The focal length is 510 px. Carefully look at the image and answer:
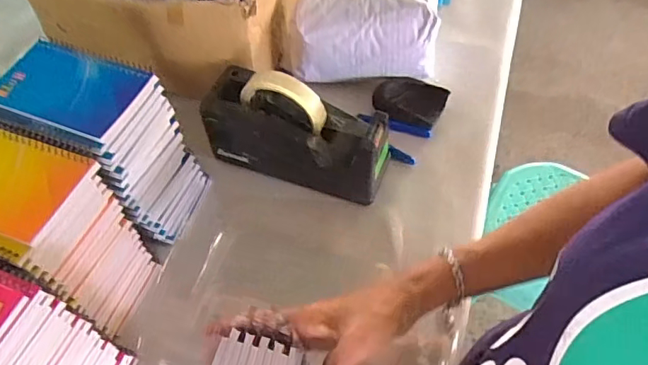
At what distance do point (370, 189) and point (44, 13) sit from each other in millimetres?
421

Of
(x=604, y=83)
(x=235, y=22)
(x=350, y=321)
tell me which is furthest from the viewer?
(x=604, y=83)

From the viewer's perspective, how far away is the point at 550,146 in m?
1.600

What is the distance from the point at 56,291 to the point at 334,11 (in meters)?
0.420

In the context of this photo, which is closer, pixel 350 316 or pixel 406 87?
pixel 350 316

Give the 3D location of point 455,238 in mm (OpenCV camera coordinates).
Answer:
(144, 62, 560)

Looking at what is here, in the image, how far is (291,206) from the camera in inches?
22.71

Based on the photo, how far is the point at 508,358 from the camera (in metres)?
0.294

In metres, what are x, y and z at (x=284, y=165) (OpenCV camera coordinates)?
(-0.045, -0.019, 0.570)

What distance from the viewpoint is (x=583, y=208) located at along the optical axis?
0.381m

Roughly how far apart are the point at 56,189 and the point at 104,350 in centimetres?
14.5

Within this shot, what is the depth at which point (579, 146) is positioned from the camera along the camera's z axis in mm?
1598

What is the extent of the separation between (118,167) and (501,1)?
0.604 m

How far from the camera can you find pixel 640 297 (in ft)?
0.708

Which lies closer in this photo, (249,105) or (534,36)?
(249,105)

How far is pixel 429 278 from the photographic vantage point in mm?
393

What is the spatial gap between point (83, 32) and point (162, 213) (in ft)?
0.775

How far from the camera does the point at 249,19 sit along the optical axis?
0.549 meters

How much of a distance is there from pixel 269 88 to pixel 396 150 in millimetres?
176

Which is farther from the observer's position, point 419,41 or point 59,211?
point 419,41

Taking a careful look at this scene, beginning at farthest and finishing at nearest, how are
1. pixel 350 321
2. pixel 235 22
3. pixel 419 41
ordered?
pixel 419 41
pixel 235 22
pixel 350 321

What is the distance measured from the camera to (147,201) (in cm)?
50.1

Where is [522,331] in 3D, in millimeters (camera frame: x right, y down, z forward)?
(112, 84, 290)
